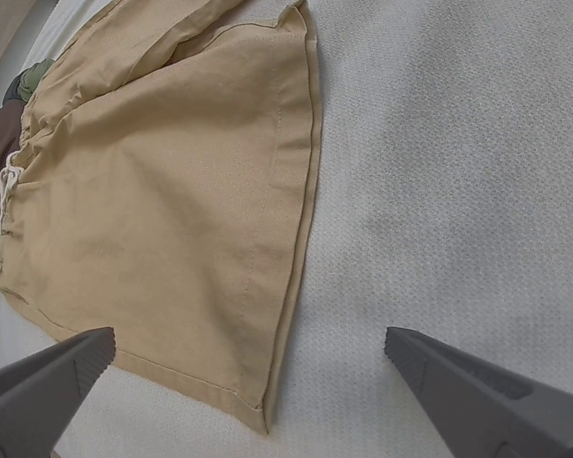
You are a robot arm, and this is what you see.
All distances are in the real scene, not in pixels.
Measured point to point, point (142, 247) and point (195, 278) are five centimetres apart.
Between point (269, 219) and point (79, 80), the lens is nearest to point (269, 219).
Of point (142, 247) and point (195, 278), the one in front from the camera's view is point (195, 278).
